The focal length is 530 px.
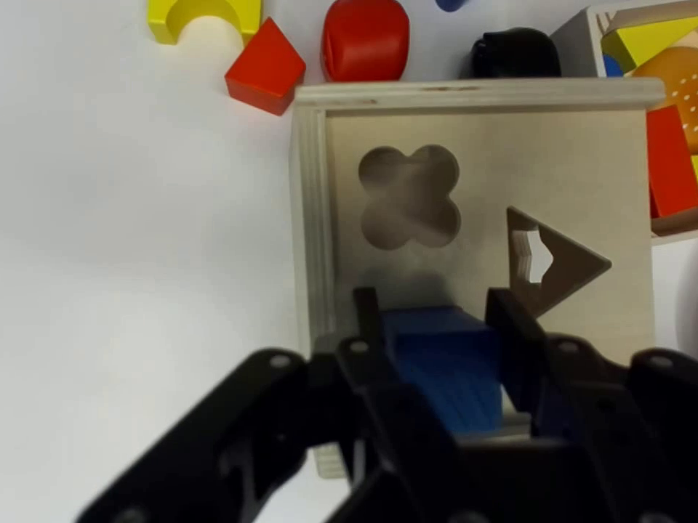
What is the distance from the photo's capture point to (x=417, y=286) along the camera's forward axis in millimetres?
209

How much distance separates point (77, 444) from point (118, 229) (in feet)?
0.42

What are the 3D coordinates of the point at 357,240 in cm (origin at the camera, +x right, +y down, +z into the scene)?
(0.3, -0.8, 20.3)

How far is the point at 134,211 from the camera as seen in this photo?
12.20 inches

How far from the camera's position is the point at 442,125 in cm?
19.7

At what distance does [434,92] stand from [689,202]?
0.671ft

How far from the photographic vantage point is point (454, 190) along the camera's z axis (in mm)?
202

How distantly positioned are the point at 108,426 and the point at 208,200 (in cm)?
14.6

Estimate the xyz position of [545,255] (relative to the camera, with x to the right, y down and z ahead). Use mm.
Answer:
(77, -2, 211)

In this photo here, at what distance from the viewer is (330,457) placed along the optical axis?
0.21 metres

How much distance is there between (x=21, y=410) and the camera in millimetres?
303

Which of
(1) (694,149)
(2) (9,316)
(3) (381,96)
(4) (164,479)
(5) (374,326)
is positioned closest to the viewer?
(4) (164,479)

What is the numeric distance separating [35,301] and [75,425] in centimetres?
7.6

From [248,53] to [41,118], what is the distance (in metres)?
0.13

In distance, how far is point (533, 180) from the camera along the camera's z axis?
0.21 m

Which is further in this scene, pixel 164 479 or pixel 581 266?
pixel 581 266

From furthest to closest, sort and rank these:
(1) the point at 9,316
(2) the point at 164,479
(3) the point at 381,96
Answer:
(1) the point at 9,316 > (3) the point at 381,96 > (2) the point at 164,479

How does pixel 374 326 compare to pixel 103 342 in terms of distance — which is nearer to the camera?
pixel 374 326

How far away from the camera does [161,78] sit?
312 millimetres

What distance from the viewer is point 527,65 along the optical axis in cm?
29.7

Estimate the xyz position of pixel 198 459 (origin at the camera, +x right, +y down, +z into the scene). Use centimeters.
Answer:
(-2.5, 3.3, 8.9)

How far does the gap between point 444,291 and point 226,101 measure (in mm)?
188
